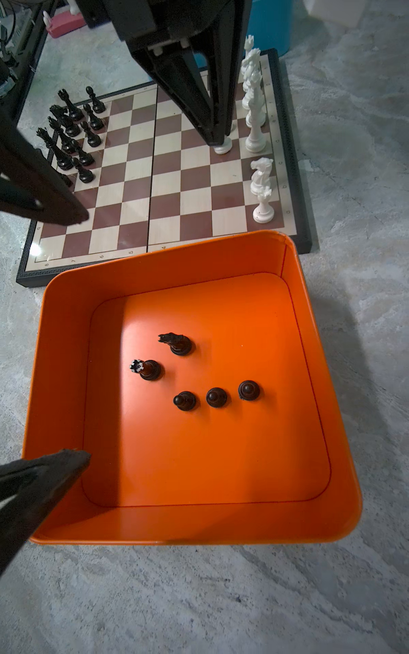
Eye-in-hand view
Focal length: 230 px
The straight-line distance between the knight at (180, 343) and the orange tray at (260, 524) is 5in.
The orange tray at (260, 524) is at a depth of 5in.
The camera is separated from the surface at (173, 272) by 8in.
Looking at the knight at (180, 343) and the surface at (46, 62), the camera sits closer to the knight at (180, 343).
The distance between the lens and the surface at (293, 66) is 11in.
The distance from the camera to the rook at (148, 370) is 8in.
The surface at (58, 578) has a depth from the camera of 7in.
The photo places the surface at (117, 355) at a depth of 8in.
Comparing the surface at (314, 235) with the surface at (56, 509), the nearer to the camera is the surface at (56, 509).
